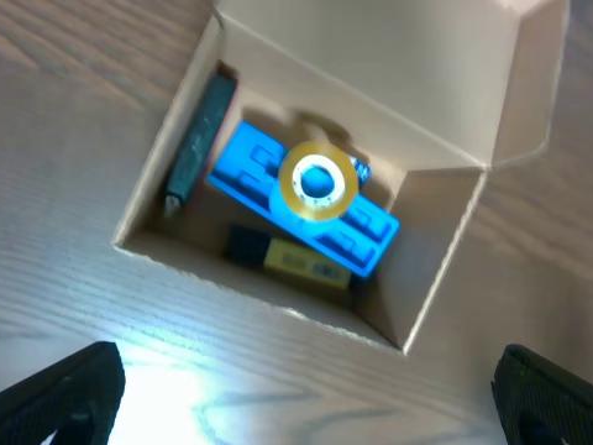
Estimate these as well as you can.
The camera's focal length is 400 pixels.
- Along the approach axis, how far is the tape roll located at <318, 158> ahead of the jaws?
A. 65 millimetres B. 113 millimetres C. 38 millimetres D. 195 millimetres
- D
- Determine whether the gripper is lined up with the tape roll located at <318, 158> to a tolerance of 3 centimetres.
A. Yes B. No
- A
